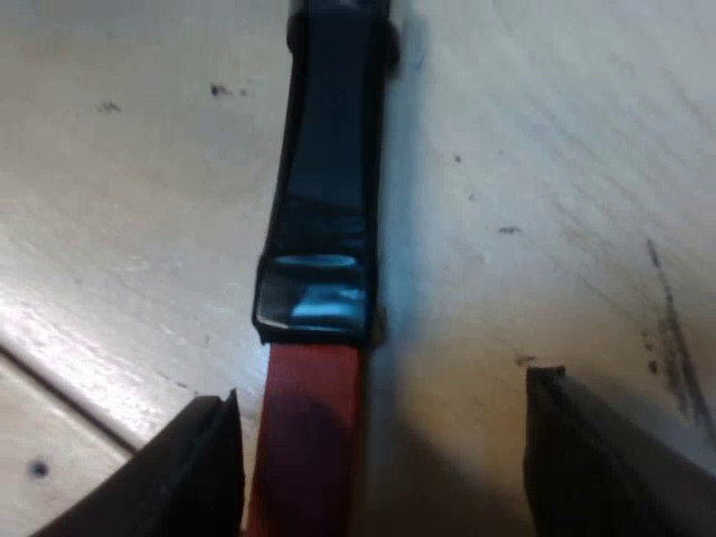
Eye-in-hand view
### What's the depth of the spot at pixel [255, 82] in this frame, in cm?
Roughly 17.0 centimeters.

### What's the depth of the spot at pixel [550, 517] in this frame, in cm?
Roughly 10.7 centimeters.

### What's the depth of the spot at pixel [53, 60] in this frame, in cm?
Roughly 16.9 centimeters.

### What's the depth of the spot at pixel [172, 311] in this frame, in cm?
Roughly 16.5 centimeters.

